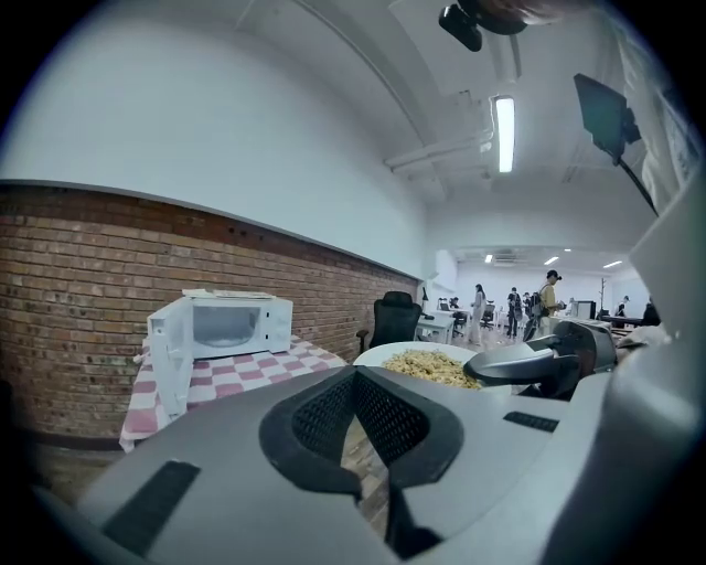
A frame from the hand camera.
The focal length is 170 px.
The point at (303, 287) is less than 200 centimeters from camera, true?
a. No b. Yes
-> b
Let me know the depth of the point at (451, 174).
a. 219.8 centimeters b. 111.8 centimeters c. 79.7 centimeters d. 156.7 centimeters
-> a
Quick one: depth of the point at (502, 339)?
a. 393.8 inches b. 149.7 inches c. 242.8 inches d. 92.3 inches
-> b
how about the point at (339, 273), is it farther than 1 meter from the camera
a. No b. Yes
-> b
